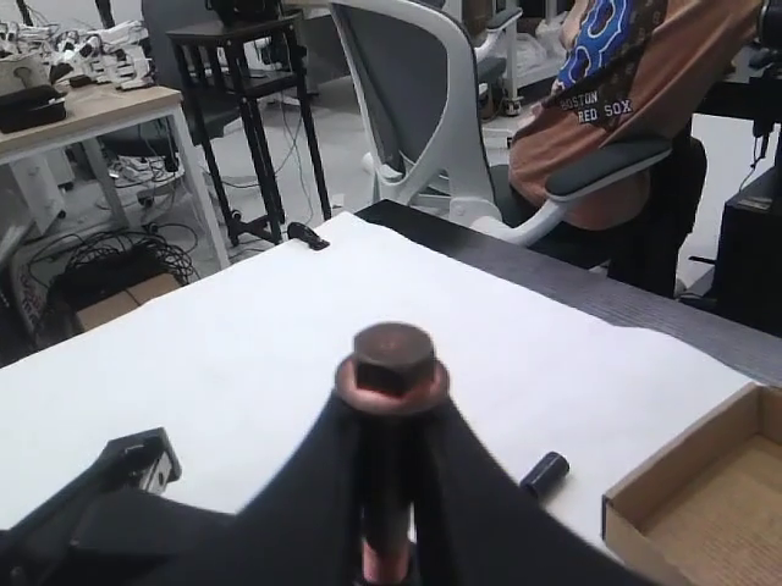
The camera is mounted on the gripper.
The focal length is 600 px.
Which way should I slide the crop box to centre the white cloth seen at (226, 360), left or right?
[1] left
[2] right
1

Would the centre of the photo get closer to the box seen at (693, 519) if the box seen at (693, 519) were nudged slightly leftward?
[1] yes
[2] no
1

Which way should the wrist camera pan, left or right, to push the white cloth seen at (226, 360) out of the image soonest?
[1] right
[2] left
1

